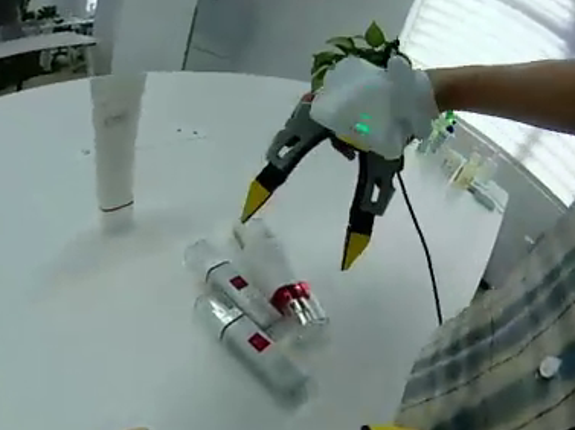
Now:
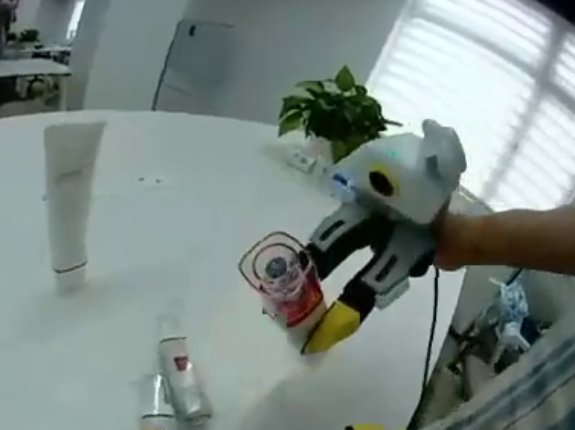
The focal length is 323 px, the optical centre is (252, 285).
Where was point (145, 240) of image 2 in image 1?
[187, 183]
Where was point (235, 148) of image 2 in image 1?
[269, 103]
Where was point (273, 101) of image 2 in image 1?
[305, 59]
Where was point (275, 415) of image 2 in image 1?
[315, 340]
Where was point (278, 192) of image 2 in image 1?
hidden
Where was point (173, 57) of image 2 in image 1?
[198, 20]
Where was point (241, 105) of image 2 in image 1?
[272, 65]
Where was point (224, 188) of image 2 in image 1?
[261, 138]
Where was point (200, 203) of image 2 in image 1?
[238, 151]
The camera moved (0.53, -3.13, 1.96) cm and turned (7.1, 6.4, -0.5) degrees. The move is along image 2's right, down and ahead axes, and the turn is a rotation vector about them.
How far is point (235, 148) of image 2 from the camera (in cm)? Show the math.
In image 1: (269, 103)
Lens distortion: too large to triangulate
Estimated depth ≈ 94.0 cm
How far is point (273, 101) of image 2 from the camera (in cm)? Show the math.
In image 1: (305, 59)
Lens distortion: too large to triangulate
Estimated depth ≈ 247.2 cm
